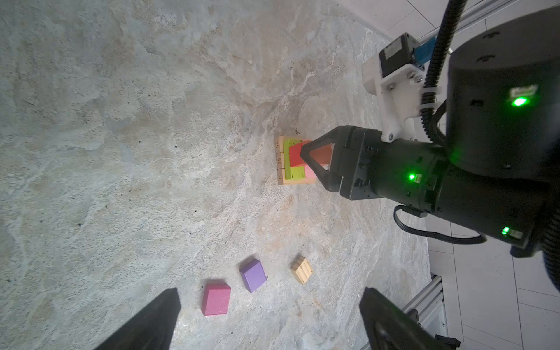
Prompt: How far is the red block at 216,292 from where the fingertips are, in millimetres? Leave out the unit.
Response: 182

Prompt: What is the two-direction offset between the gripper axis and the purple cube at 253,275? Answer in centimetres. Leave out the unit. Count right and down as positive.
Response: [-2.1, 14.2]

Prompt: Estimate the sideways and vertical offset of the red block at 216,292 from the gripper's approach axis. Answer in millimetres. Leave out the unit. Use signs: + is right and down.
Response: [-65, 134]

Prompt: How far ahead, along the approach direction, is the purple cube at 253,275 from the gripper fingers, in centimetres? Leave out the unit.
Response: 13.5

